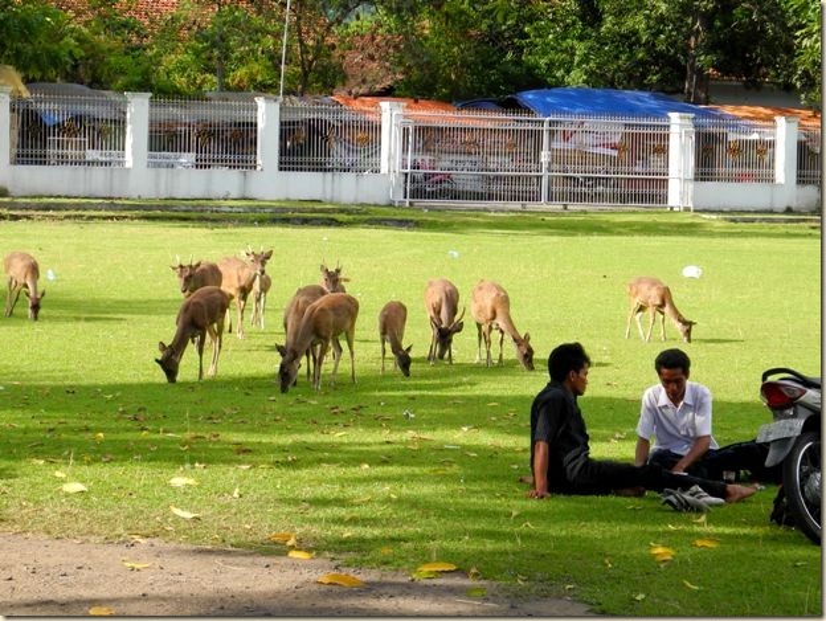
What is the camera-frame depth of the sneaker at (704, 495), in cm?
995.3
